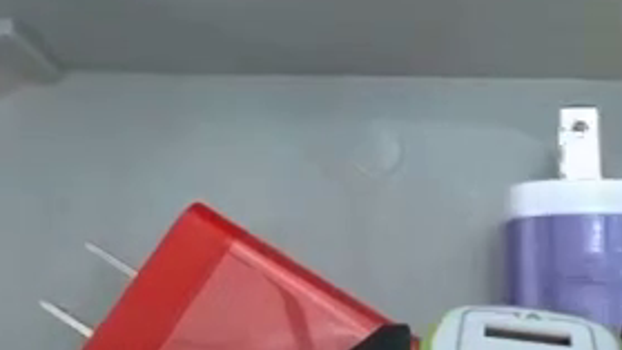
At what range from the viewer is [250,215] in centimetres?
15.2

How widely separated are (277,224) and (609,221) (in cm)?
6.7

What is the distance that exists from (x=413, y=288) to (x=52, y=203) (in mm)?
75

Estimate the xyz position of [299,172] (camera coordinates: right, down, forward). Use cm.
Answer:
(-0.2, 0.0, 15.3)

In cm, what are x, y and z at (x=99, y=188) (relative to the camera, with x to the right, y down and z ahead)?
(-4.2, 0.3, 15.7)

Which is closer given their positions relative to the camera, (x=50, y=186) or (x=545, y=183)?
(x=545, y=183)

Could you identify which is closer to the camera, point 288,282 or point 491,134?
point 288,282

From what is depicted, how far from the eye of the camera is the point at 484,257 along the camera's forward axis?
142 millimetres

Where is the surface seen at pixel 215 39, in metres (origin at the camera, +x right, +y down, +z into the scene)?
(-0.018, -0.027, 0.152)

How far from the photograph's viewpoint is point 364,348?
3.64 inches

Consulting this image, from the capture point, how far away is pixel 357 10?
13.8cm

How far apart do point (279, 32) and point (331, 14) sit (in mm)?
12

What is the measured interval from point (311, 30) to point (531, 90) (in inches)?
1.90

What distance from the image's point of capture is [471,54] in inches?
5.75

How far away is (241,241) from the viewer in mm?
121

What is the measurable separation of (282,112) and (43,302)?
0.060m

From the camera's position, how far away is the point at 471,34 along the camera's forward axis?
140 millimetres

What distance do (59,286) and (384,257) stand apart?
64 millimetres

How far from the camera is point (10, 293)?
0.501ft

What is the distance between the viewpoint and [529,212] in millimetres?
121

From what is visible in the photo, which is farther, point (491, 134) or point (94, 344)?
point (491, 134)
